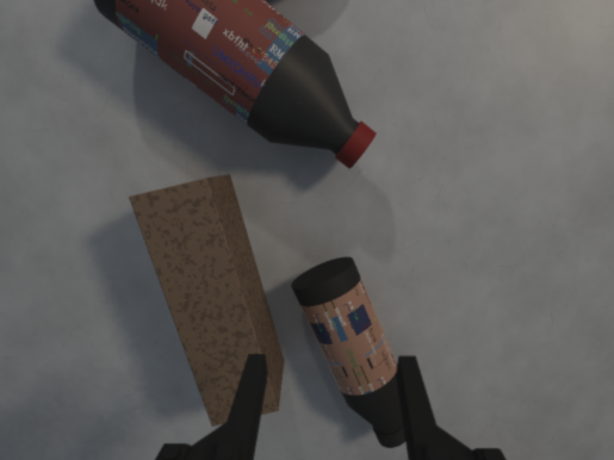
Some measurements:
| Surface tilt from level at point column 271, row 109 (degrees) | 31° |
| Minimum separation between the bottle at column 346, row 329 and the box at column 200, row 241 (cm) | 2.6 cm |
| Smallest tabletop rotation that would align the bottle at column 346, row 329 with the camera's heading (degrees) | 23° |
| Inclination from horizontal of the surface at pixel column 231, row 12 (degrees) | 20° |
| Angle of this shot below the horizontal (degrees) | 80° |
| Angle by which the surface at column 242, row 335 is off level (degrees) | 0° |
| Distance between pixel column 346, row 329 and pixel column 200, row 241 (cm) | 11.8 cm |
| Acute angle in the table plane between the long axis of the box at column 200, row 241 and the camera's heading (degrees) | 13° |
